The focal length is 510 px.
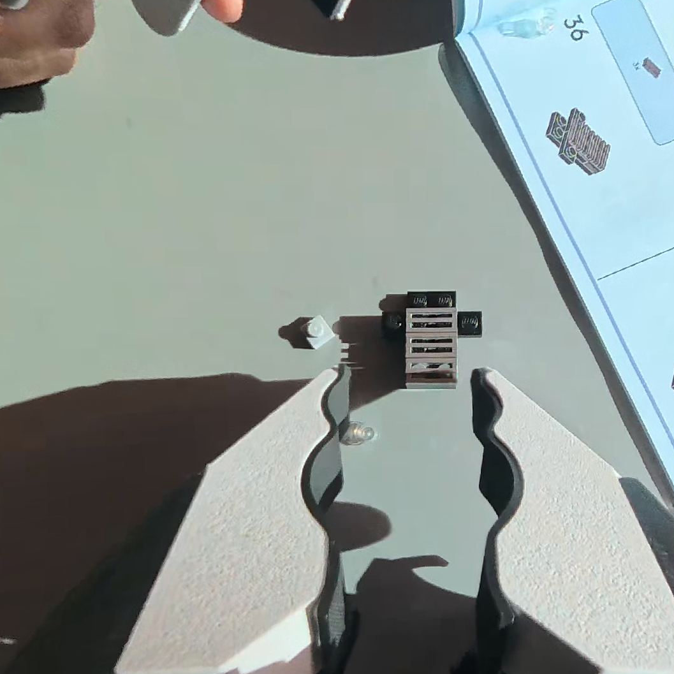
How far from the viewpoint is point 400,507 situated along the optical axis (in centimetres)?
15.4

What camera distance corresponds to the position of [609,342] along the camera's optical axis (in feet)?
0.511

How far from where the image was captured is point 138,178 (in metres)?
0.206

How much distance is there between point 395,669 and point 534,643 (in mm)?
101

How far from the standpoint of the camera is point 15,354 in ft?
0.639

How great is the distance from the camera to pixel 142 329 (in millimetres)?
189

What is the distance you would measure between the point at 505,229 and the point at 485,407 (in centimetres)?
8.0

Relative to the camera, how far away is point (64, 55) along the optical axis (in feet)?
0.686

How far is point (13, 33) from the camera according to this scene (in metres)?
0.187

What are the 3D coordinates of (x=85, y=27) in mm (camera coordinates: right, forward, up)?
(-77, 200, 95)

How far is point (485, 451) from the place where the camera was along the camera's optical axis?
10.2 cm

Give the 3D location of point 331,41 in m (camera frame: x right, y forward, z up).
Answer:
(0.001, 0.208, 0.103)

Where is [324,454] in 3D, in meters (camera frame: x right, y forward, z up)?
(-0.002, 0.101, -0.024)

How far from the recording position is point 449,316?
0.160 meters

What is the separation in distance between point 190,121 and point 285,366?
0.097 meters
